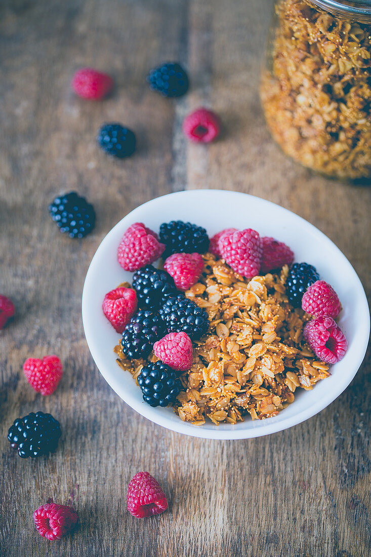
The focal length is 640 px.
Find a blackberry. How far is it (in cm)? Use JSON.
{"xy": [34, 434], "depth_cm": 32.7}
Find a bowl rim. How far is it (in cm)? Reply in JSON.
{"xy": [189, 425], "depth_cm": 29.5}
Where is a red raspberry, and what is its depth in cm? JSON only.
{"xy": [138, 247], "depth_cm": 31.9}
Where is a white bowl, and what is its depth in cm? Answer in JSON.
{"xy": [216, 221], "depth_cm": 34.8}
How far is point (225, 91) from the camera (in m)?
0.42
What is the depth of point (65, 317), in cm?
36.6
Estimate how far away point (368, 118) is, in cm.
33.3
